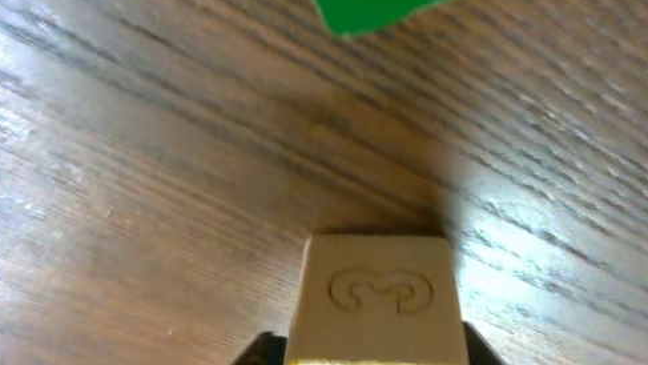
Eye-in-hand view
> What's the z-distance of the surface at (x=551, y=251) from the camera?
8.6 centimetres or so.
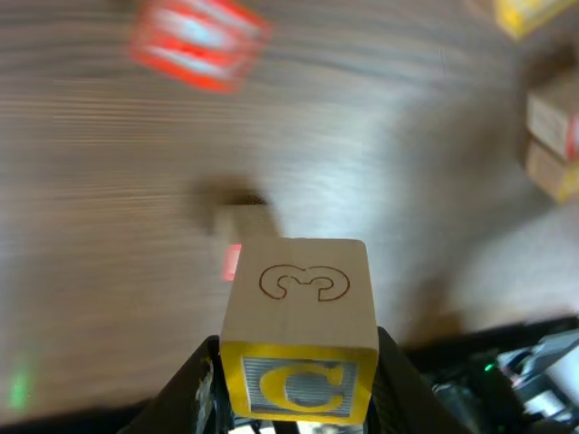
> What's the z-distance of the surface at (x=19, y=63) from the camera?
14.2 centimetres or so.
